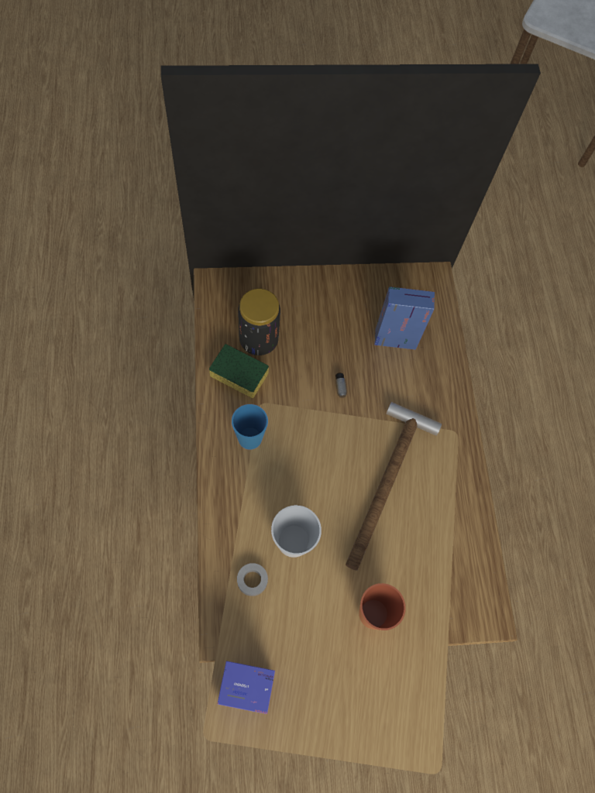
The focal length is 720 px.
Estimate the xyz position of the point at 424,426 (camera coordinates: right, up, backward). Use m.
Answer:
(0.254, -0.060, -1.449)

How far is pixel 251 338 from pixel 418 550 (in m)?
0.53

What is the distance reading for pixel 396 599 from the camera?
4.125ft

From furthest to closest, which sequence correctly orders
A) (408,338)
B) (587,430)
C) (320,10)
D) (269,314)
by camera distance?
(320,10), (587,430), (408,338), (269,314)

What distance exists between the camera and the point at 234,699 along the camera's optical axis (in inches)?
44.75

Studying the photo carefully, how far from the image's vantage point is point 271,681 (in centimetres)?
115.0

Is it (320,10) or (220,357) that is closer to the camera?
(220,357)

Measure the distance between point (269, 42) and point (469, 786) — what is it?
2.71m

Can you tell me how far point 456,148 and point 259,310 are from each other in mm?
465

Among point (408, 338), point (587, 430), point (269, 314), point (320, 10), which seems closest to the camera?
point (269, 314)

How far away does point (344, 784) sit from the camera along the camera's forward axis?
188.0 cm

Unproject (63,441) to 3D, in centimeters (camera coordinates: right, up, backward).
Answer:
(-71.5, -13.6, -220.4)

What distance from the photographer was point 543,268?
2552 millimetres

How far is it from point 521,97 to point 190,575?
1.49 m

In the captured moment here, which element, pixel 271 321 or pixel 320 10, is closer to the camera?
pixel 271 321

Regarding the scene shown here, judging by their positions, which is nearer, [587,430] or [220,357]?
[220,357]

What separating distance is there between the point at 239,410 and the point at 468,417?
47.6 cm

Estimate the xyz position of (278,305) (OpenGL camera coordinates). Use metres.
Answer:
(-0.037, 0.177, -1.403)

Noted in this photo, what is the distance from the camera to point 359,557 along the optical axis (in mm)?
1337

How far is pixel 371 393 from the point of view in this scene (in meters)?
1.50

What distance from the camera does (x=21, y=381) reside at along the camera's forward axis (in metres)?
2.27

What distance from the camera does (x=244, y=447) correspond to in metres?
1.42

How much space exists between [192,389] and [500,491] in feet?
3.32
